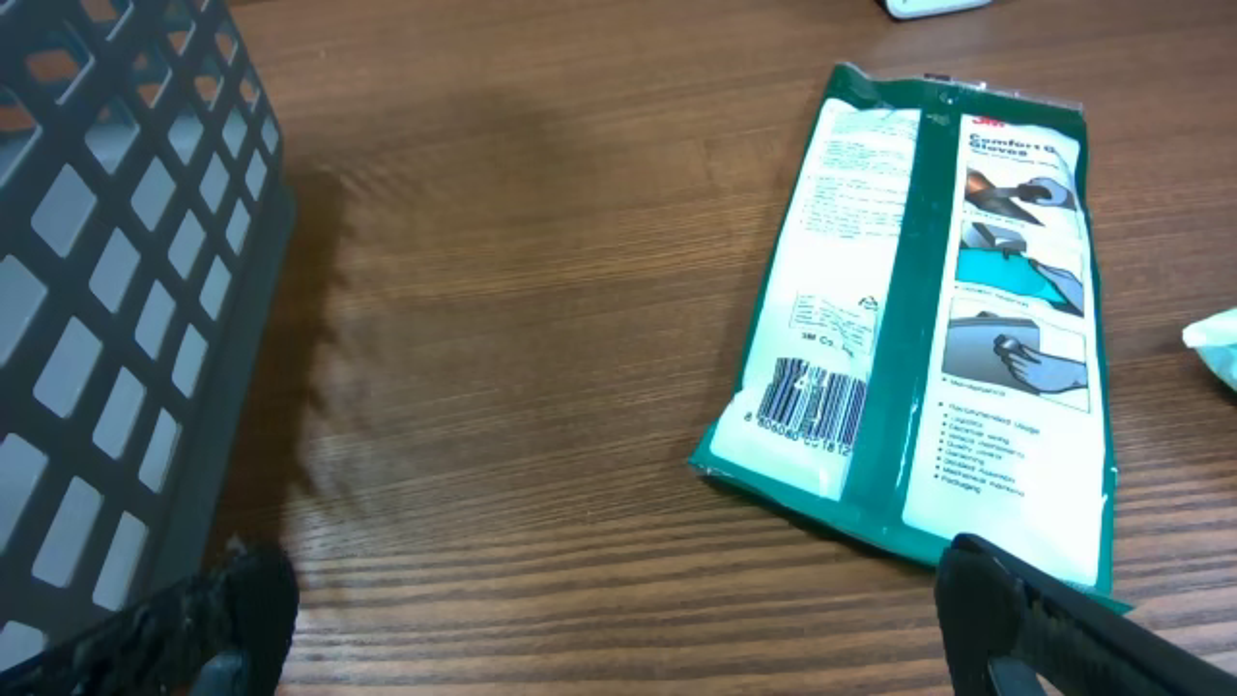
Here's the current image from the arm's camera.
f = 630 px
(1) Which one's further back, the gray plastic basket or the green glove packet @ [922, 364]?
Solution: The green glove packet.
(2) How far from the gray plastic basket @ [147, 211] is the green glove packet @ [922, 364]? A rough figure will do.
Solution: About 28 cm.
